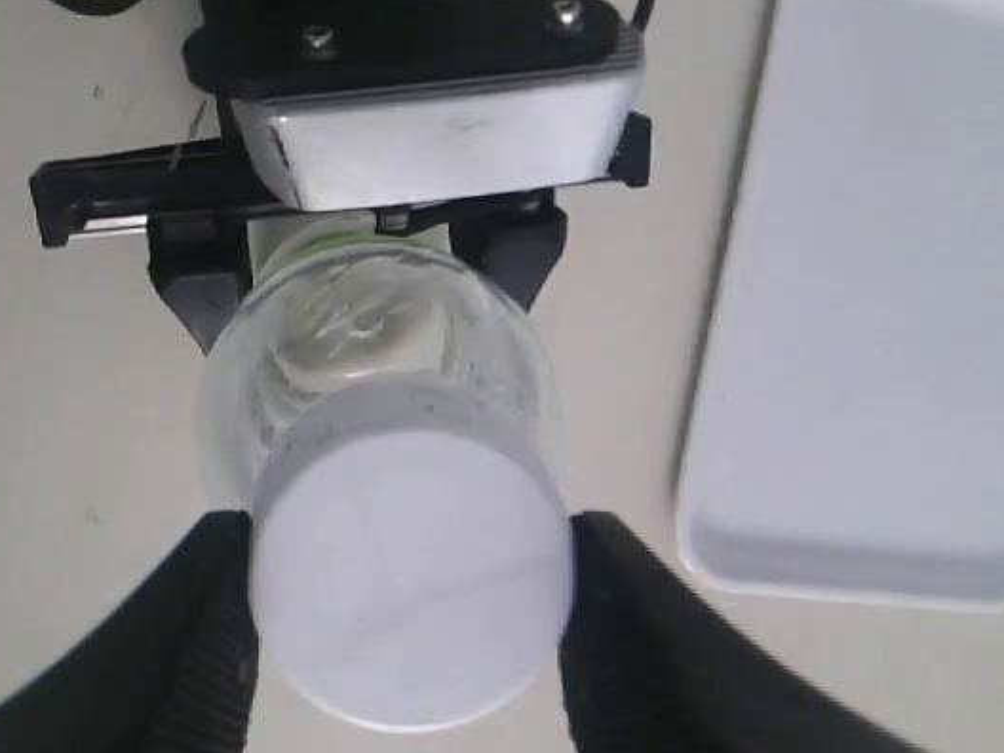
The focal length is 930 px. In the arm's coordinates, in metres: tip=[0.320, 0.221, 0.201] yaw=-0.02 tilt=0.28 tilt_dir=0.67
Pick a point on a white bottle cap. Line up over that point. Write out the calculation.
White bottle cap: pixel (413, 577)
Going straight down, the gripper lands at: (256, 302)
Offset right in the image ≈ -0.005 m (measured in the arm's xy plane; from this camera angle, the point appears right of the landing spot)
Offset up in the image ≈ 0.010 m (measured in the arm's xy plane; from this camera angle, the point appears below the landing spot)
Image right, in the arm's axes = (cos(yaw), sin(yaw)) = (cos(-0.02), sin(-0.02)) = (1.000, -0.020)
Image up, in the arm's axes = (-sin(yaw), cos(yaw)) = (0.020, 1.000)
Move = offset right × image right + offset up × image up = -0.005 × (1.000, -0.020) + 0.010 × (0.020, 1.000) = (-0.005, 0.010) m
Goal = tip + move = (0.320, 0.221) + (-0.005, 0.010) = (0.315, 0.231) m
Length of the move = √((-0.005)² + 0.010²) = 0.011 m
Lined up before moving (within 0.02 m)? 0.011 < 0.02, so yes
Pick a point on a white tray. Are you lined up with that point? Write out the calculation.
White tray: pixel (849, 459)
Going straight down, the gripper lands at: (256, 302)
Offset right in the image ≈ 0.261 m
Offset up in the image ≈ -0.075 m
Image right, in the arm's axes = (cos(yaw), sin(yaw)) = (cos(-0.02), sin(-0.02)) = (1.000, -0.020)
Image up, in the arm's axes = (-sin(yaw), cos(yaw)) = (0.020, 1.000)
Move = offset right × image right + offset up × image up = 0.261 × (1.000, -0.020) + (-0.075) × (0.020, 1.000) = (0.260, -0.080) m
Goal = tip + move = (0.320, 0.221) + (0.260, -0.080) = (0.580, 0.141) m
Length of the move = √(0.260² + (-0.080)²) = 0.272 m
Lined up (within 0.02 m)? 0.272 ≥ 0.02, so no
